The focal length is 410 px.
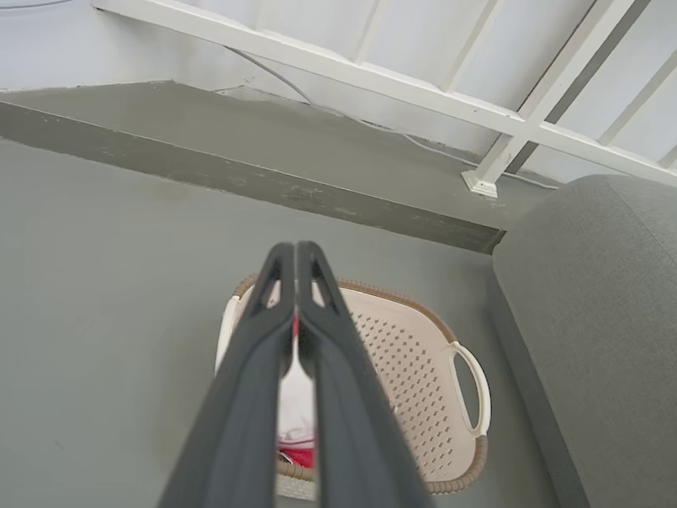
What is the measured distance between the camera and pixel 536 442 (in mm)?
646

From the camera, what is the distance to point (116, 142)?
2.186 ft

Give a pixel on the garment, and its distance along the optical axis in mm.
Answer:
(294, 452), 440 mm

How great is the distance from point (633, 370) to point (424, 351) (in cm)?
21.9

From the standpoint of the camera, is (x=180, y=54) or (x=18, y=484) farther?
(x=180, y=54)

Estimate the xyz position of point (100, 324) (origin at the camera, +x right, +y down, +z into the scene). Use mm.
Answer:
(-310, 93, 503)

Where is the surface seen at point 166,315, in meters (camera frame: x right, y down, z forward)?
(-0.238, 0.087, 0.550)

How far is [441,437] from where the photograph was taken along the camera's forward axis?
1.603 feet

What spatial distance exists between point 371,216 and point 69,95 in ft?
2.021

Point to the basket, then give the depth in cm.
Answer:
(407, 364), 56.9 cm

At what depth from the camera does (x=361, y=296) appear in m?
0.537

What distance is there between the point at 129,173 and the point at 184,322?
0.328 metres

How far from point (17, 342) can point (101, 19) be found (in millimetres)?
557

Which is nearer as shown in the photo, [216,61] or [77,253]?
[77,253]

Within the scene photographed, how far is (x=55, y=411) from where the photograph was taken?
419 mm

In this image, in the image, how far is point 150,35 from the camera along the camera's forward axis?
0.730 m

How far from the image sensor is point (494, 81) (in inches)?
41.88

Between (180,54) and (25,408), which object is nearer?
(25,408)

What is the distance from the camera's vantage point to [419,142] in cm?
107.4
